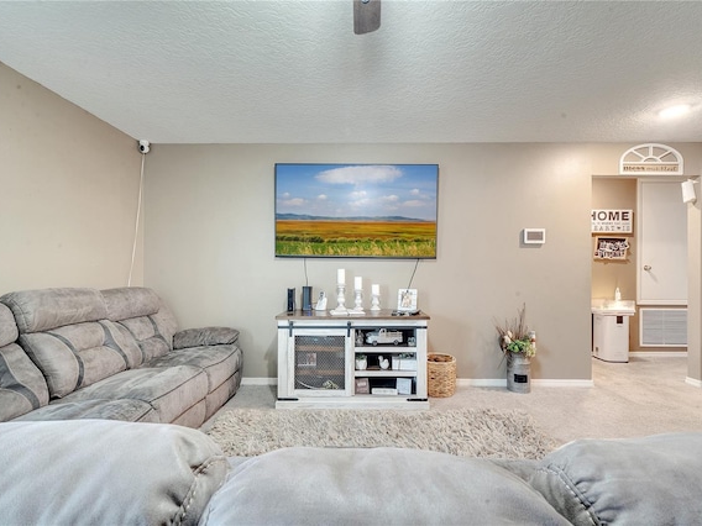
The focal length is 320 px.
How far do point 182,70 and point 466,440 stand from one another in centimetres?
323

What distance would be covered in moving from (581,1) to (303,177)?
8.42ft

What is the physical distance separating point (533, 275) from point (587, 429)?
152 centimetres

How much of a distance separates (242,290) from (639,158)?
4.51 m

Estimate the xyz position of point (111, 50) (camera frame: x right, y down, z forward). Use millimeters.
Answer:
(-1479, -1321, 2025)

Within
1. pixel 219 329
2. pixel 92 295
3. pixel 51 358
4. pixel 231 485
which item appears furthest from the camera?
pixel 219 329

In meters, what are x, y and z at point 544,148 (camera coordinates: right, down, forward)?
(2.11, -1.24, 3.45)

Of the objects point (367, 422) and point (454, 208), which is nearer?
point (367, 422)

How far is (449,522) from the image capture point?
0.36 m

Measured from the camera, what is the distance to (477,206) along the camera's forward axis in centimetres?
350

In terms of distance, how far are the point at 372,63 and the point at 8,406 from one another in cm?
283

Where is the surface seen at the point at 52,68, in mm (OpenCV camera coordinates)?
(-2026, -1323, 2230)

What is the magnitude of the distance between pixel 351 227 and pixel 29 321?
2.59 m

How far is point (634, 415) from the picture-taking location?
271cm

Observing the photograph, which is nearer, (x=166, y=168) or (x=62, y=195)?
(x=62, y=195)

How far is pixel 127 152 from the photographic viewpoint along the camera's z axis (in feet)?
11.2

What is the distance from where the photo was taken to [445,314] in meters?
3.49

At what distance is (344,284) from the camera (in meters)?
3.36

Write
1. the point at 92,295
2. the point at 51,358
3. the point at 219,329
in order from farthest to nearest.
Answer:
the point at 219,329
the point at 92,295
the point at 51,358

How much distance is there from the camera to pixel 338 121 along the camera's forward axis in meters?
2.99

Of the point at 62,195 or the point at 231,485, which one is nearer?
the point at 231,485

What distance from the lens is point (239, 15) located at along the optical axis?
5.71 feet

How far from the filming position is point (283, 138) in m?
3.41
